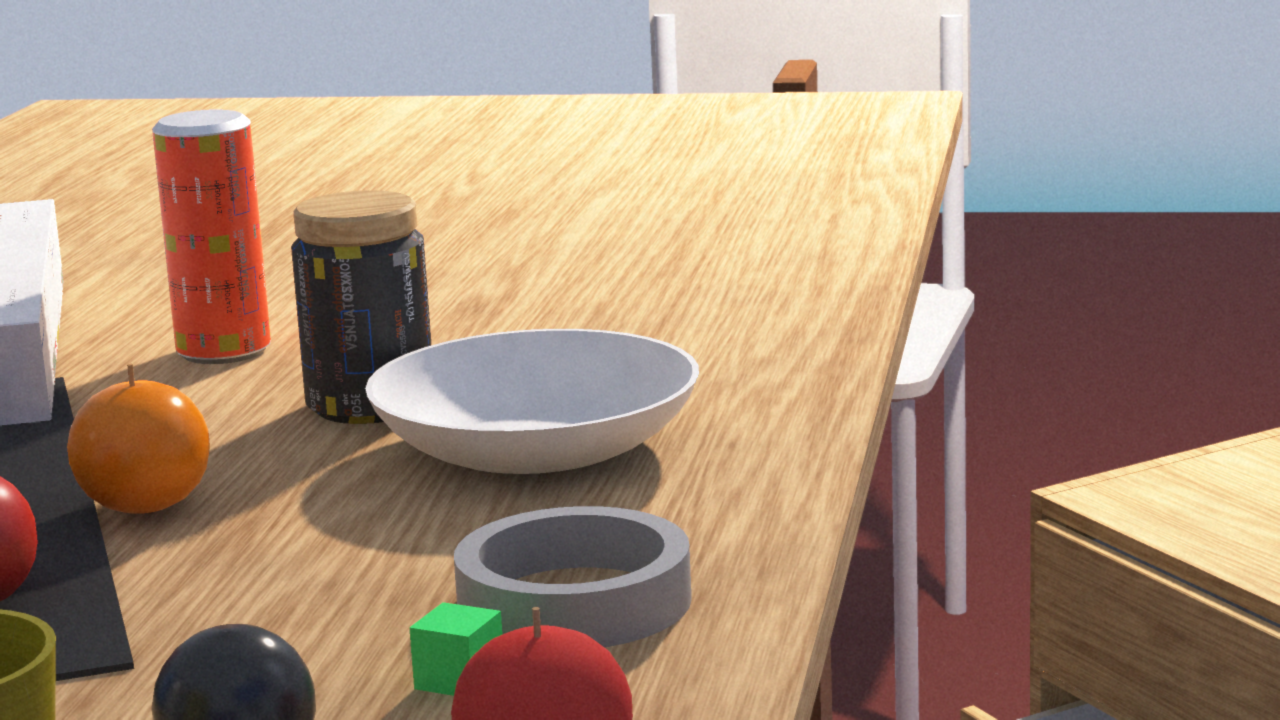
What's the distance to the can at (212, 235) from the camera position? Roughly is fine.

4 ft

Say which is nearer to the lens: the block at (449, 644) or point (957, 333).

the block at (449, 644)

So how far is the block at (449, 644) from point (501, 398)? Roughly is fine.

1 ft

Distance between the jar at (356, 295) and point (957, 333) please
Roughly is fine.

6 ft

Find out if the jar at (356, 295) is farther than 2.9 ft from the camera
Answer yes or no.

yes

